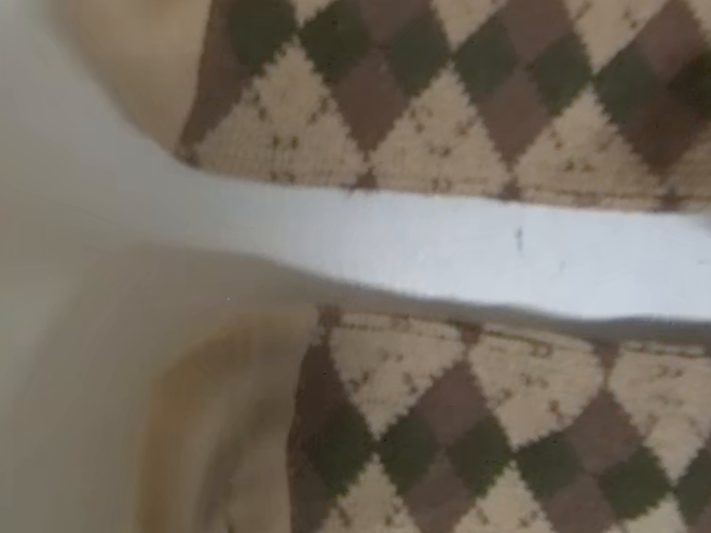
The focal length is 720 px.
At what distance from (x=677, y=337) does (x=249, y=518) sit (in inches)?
3.78

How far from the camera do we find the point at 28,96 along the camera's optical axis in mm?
102

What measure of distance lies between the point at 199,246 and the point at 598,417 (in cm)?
8.5

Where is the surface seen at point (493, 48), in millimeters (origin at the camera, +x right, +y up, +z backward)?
(24, 37, -130)

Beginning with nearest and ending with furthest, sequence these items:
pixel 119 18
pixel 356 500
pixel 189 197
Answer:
pixel 119 18 → pixel 189 197 → pixel 356 500

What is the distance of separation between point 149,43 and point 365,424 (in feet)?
0.242

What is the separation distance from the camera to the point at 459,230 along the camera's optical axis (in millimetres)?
139

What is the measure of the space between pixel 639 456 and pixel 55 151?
0.408ft

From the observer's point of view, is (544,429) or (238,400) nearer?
(238,400)

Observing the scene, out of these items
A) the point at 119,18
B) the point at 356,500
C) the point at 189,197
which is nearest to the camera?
the point at 119,18

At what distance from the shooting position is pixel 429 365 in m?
0.138

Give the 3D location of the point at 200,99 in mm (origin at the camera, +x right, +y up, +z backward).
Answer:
(-23, 23, -104)

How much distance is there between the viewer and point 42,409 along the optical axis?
114mm

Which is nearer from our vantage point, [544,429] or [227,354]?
[227,354]

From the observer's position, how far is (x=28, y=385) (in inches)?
4.41

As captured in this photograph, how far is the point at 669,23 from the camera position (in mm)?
144

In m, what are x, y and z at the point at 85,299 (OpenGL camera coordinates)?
(-0.044, -0.005, -0.113)

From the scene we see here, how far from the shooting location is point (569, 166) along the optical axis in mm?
141

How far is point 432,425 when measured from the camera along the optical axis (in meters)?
0.141

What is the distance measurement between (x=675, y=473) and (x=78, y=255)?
12.5cm

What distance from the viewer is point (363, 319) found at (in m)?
0.129

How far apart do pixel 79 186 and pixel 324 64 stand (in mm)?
43

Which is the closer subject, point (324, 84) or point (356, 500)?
point (324, 84)
